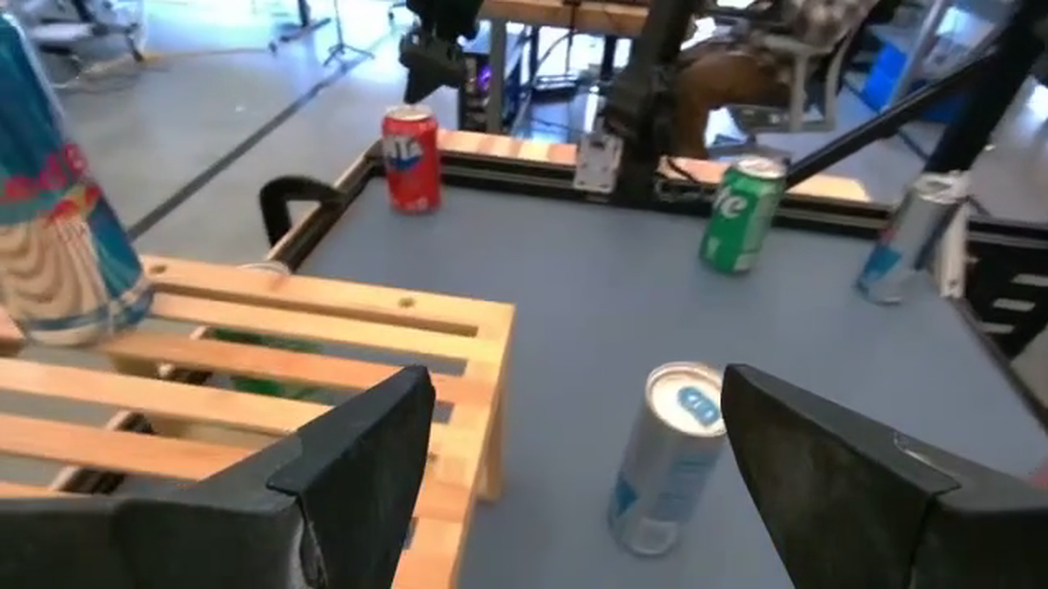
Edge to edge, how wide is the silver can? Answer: around 4.9 centimetres
